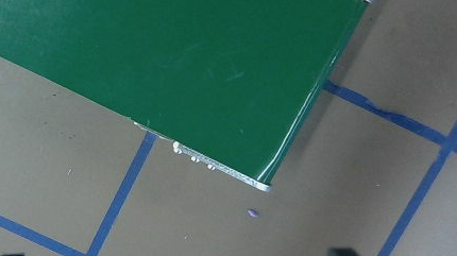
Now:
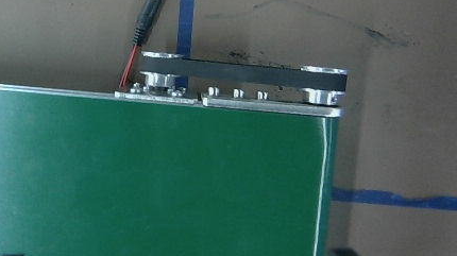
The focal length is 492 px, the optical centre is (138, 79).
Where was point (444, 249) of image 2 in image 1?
[387, 156]
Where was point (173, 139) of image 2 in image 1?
out of view
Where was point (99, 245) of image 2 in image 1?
[145, 35]
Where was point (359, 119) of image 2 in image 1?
[368, 32]
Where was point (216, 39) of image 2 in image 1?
out of view
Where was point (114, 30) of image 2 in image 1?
out of view
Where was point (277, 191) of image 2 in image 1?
[299, 43]
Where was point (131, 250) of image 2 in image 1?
[169, 47]
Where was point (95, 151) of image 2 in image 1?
out of view
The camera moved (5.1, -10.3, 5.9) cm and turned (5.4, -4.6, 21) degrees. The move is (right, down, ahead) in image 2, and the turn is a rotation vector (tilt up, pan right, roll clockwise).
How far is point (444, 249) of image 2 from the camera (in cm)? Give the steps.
In image 1: (387, 156)
Lens distortion: small
Corrected for the turn = (387, 156) rotated by (-5.4, 4.6, -21) degrees = (462, 100)
Shift in y = 100 − 249 = -149 px
Pixels from centre = 100 − 79 = 21 px
Depth = (focal length × move down − pixels from centre × move ahead) ÷ shift = (492 × (-10.3) − 21 × 5.9) ÷ (-149) = (-5067.6 − 123.9) ÷ (-149) = -5191.5 ÷ (-149) = 34.8 cm
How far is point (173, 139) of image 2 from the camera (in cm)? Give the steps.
In image 1: out of view, so can't triangulate
Depth by eye ≈ 28.6 cm
